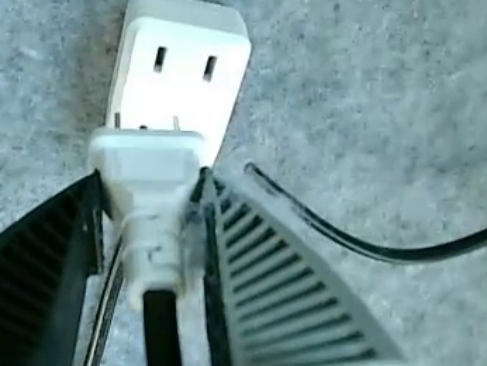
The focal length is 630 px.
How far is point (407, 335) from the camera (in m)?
0.22
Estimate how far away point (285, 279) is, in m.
0.10
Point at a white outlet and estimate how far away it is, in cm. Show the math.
Location: (183, 58)
Edges: (114, 64), (238, 91)
Span in the image = √((238 − 114)² + (91 − 64)²) = 127 px
Actual span ≈ 3.1 cm
Distance from the camera = focal length × actual span / span in the image = 630 × 3.1 / 127 = 15.4 cm
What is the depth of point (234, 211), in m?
0.11
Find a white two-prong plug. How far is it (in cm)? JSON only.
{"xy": [147, 178], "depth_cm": 12.5}
